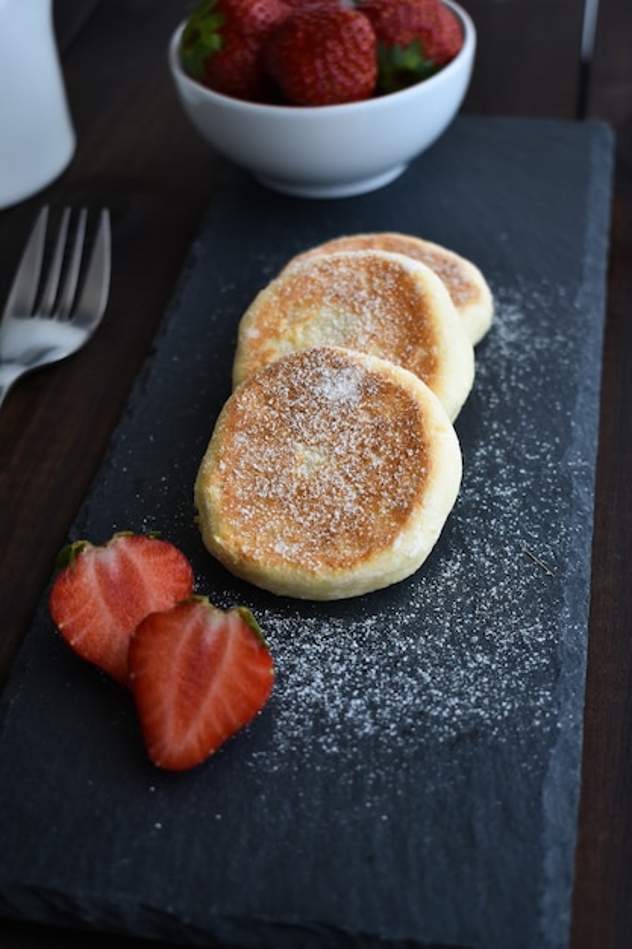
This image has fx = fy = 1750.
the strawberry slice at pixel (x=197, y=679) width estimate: 0.035 m.
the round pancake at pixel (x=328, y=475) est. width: 0.074 m.
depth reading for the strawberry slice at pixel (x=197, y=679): 0.431 m.
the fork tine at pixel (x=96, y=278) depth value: 0.594 m.
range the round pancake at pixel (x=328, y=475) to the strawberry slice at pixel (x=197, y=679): 0.074 m.
